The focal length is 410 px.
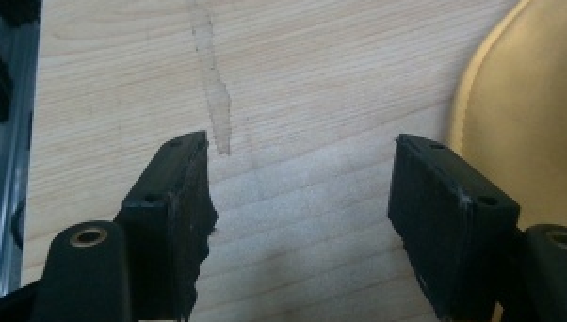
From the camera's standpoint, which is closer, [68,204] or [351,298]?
[351,298]

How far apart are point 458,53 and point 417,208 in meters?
0.08

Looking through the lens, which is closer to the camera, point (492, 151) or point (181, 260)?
point (181, 260)

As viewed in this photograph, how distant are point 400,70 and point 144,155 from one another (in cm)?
9.9

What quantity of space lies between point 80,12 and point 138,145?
0.09m

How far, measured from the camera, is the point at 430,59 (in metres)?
0.15

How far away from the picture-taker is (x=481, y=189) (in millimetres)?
78

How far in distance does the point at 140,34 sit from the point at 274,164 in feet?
0.31

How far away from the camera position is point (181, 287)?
79 mm

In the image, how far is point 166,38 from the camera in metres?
0.18

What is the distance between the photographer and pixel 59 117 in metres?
0.17

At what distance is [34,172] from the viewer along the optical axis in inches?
6.27

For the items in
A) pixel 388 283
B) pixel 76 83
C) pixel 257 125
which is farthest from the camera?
pixel 76 83

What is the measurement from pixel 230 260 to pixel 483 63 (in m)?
0.11

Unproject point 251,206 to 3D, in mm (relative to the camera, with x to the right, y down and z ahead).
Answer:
(-11, 15, 136)

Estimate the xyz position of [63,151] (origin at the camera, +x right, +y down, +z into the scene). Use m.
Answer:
(-0.090, -0.004, 0.161)

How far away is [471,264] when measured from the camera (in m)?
0.08

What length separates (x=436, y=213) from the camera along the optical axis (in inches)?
3.29

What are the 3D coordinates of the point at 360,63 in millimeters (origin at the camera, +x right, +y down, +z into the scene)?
(28, -36, 152)

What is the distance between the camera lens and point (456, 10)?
0.15 meters

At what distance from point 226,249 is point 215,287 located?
12mm

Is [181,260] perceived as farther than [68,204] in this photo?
No

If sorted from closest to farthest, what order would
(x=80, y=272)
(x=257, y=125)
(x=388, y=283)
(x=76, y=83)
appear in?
(x=80, y=272) < (x=388, y=283) < (x=257, y=125) < (x=76, y=83)
